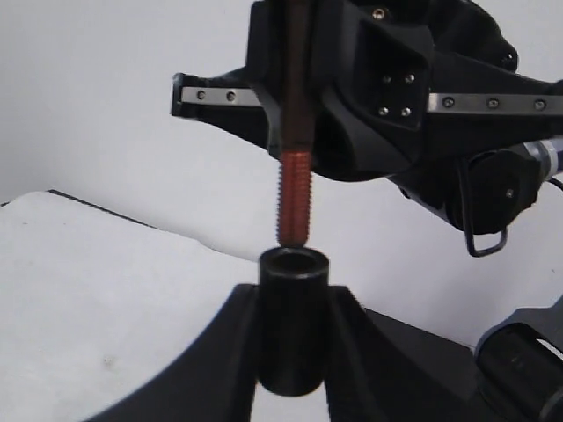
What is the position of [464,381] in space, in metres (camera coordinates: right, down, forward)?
(0.254, 0.263, 0.610)

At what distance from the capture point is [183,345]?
498 mm

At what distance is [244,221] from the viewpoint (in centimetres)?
73.2

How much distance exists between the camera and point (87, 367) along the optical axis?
1.395 feet

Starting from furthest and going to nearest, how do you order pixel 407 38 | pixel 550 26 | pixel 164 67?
1. pixel 164 67
2. pixel 550 26
3. pixel 407 38

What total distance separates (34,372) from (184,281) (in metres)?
0.248

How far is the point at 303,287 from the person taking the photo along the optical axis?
0.327 ft

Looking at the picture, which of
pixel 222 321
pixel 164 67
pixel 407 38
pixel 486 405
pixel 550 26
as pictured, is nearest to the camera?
pixel 222 321

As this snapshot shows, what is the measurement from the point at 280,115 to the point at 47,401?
0.383m

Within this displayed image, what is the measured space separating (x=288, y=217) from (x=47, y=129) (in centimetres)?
75.1

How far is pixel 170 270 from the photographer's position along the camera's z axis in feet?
2.125

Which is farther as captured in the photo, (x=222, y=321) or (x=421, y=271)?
(x=421, y=271)

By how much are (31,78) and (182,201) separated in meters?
0.314

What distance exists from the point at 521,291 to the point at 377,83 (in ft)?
2.139

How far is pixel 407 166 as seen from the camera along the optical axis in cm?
15.5

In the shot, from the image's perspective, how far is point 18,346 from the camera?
0.422 meters

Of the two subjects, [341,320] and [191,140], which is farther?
[191,140]

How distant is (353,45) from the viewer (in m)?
0.116

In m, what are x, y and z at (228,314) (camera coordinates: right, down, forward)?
(-0.012, 0.027, 0.096)

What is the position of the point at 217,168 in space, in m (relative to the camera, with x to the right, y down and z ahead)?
(-0.105, -0.039, 0.708)

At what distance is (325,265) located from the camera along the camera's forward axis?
4.09 inches

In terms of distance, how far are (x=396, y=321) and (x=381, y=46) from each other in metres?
0.650

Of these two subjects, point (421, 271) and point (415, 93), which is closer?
point (415, 93)
